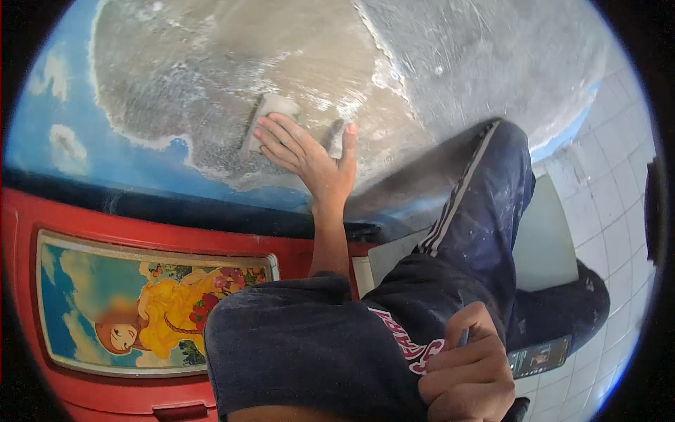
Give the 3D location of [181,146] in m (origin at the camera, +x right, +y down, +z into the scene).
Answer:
(-0.225, -0.099, 0.254)

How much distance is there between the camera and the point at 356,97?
0.848 ft

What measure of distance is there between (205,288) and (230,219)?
0.757ft

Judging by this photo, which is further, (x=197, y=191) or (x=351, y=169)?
(x=197, y=191)

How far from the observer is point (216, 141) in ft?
0.890

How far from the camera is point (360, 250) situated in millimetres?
772

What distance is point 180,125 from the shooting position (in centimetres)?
22.0

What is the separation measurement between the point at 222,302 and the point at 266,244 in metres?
0.294

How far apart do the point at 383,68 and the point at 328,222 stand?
23.9 centimetres

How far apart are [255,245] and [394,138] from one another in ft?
1.221

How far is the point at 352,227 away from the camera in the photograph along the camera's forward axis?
32.49 inches

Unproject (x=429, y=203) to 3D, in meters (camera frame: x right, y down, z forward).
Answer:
(0.406, -0.036, 0.835)

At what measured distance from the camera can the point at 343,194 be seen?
322 millimetres

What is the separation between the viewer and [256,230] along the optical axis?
22.73 inches

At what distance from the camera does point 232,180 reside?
1.265 ft

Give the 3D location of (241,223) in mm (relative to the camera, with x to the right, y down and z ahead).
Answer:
(-243, 29, 549)

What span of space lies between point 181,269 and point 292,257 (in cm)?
25.3

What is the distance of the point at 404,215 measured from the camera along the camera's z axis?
89.3 centimetres

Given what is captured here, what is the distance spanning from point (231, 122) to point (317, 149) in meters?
0.128
